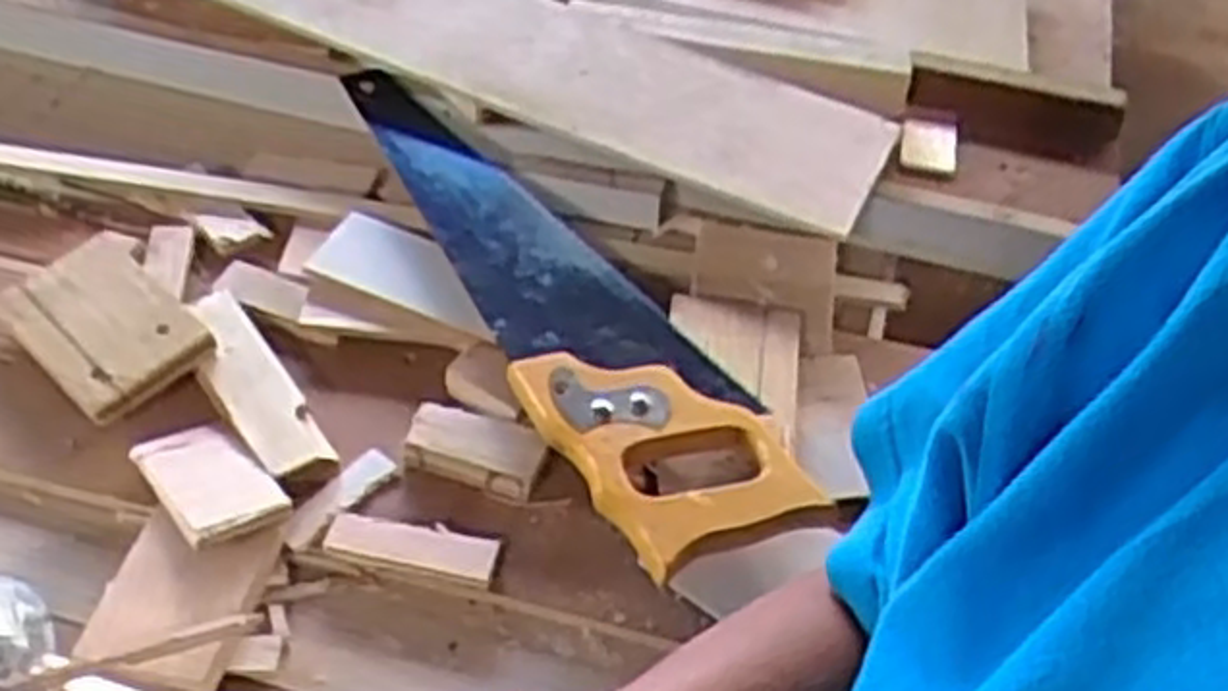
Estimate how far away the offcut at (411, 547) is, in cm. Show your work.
Opposite edges: (327, 529), (496, 565)
Actual span ≈ 8.2 cm
Apparent span = √((496 − 327)² + (565 − 529)²) = 173 px
Focal length ≈ 1290 px
Depth = focal length × actual span / apparent span = 1290 × 8.2 / 173 = 61.1 cm
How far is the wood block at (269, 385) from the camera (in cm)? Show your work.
Opposite edges: (192, 303), (316, 479)
Actual span ≈ 11.1 cm
Apparent span = √((316 − 192)² + (479 − 303)²) = 215 px
Depth = focal length × actual span / apparent span = 1290 × 11.1 / 215 = 66.6 cm
